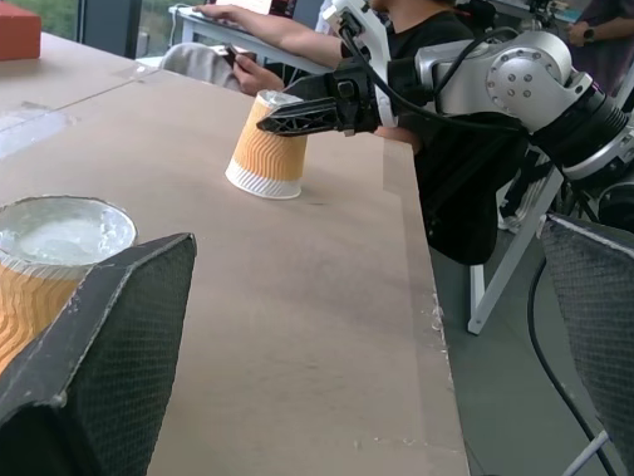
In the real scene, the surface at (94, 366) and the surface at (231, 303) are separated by 252mm, point to point.
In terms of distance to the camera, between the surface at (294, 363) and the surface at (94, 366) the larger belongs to the surface at (294, 363).
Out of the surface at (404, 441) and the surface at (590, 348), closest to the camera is the surface at (590, 348).
